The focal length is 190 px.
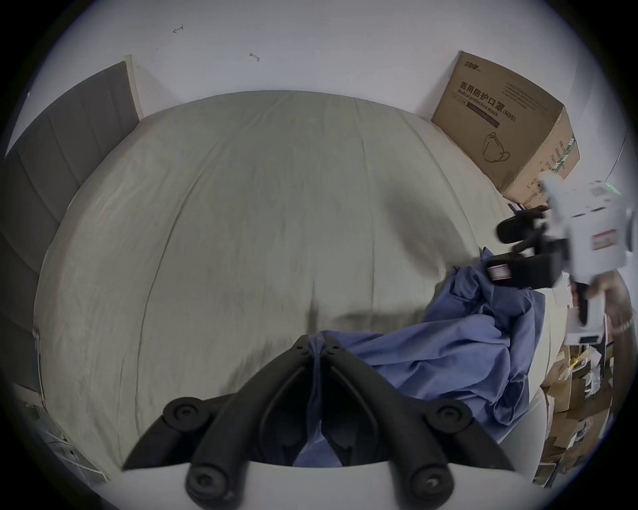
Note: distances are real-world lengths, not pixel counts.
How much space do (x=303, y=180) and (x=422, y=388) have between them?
1.009ft

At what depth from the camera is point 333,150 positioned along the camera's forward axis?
1.089ft

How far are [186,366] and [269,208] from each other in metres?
0.208

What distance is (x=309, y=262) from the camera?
20.6 centimetres

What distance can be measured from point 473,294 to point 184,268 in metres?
0.355

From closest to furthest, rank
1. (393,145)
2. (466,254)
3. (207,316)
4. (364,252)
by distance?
(207,316) < (364,252) < (466,254) < (393,145)

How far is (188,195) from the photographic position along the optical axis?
0.755 feet

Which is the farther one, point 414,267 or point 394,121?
point 394,121

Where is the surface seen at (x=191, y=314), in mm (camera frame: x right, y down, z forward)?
(-129, 60, 157)

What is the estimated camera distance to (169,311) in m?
0.153

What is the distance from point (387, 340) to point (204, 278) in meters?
0.192

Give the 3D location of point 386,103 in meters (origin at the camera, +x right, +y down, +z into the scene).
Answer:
(0.323, -0.739, 0.679)

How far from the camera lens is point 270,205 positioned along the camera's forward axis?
23.8cm

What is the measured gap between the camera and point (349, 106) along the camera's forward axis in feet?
1.754

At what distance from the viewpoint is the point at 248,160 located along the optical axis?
283 millimetres

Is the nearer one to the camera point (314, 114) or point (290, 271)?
point (290, 271)

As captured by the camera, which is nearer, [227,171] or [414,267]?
[414,267]

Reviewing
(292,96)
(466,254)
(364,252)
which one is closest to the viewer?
(364,252)

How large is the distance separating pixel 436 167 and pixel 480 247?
0.239 metres

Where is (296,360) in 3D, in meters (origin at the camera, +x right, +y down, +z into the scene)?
(-0.011, 0.049, 0.080)

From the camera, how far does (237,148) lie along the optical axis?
0.301 m

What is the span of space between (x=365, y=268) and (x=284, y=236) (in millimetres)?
100

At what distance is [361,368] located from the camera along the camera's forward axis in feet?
0.235
